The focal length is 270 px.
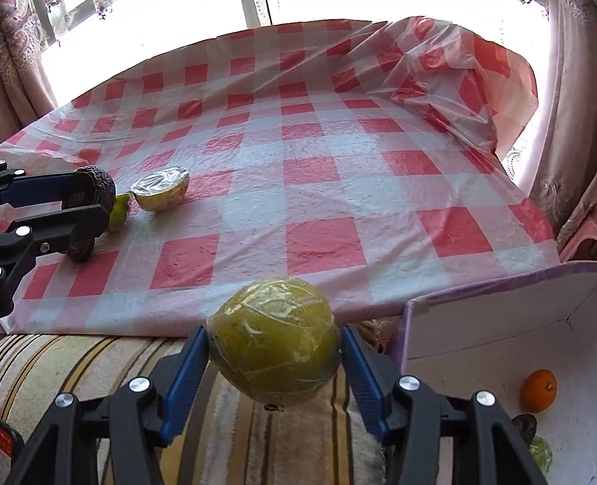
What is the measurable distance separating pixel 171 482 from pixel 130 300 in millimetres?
151

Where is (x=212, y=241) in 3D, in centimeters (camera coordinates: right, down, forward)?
(-7.3, -0.1, 22.5)

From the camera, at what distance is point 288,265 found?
19.7 centimetres

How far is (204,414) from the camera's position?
116 millimetres

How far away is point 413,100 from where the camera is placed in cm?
38.1

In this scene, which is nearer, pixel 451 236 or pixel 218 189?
pixel 451 236

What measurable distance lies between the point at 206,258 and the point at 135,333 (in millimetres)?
83

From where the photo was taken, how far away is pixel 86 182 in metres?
0.11

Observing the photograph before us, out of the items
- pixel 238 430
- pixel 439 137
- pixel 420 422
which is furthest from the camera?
pixel 439 137

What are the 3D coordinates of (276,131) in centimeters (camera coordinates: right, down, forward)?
(-3.0, -16.2, 37.6)

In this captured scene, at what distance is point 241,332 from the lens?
98 mm

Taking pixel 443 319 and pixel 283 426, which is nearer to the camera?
pixel 283 426

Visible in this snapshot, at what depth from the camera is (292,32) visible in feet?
1.64

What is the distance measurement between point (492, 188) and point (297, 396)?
28.3 cm

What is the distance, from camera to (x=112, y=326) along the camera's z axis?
171 mm

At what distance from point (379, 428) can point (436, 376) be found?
0.681 feet

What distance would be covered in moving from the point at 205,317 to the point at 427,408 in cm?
14.6

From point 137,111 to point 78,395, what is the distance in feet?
2.04

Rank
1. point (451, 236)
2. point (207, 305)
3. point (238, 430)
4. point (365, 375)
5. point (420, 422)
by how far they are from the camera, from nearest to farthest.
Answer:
point (420, 422), point (365, 375), point (238, 430), point (207, 305), point (451, 236)

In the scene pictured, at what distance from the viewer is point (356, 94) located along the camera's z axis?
481mm

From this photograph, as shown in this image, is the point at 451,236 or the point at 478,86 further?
the point at 478,86

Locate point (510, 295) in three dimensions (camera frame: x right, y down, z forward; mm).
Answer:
(171, 38, 168)

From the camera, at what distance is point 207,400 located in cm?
12.4
